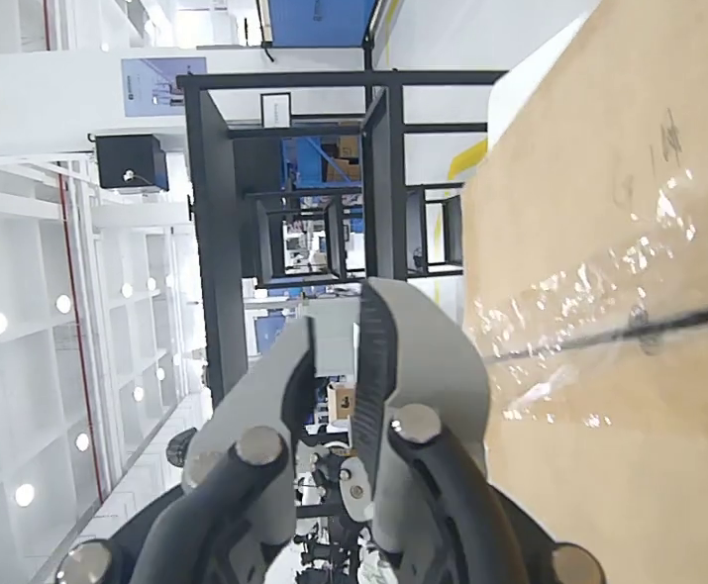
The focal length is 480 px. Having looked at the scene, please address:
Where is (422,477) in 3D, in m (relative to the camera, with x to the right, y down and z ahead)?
(0.010, 0.030, 0.075)

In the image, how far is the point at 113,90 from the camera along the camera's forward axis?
10.865 ft

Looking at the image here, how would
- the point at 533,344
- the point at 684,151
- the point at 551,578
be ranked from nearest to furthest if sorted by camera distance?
1. the point at 551,578
2. the point at 684,151
3. the point at 533,344

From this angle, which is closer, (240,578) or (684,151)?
(240,578)

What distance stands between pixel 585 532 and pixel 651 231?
12.6cm

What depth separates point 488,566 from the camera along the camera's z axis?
0.061 meters

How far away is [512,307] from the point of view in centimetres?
26.0

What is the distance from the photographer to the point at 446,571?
0.066 meters

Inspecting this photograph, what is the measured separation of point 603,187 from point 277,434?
14.6 centimetres

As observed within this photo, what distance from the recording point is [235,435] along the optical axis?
0.290 feet

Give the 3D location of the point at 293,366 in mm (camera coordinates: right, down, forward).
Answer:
(-14, 18, 105)

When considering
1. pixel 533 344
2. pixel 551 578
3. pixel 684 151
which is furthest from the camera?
pixel 533 344

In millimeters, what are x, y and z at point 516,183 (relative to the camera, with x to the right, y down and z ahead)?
(82, -53, 243)

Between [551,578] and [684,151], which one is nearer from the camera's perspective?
[551,578]

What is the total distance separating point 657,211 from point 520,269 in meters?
0.105

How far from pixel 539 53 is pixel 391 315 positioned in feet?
1.810

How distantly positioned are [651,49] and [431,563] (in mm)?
152

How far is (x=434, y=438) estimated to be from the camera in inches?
3.20

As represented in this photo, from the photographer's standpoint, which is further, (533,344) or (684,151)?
(533,344)

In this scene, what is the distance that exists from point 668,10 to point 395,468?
14.4cm

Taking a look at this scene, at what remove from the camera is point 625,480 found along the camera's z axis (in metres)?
0.164

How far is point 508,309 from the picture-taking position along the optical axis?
266mm

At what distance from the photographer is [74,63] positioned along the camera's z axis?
324.4cm
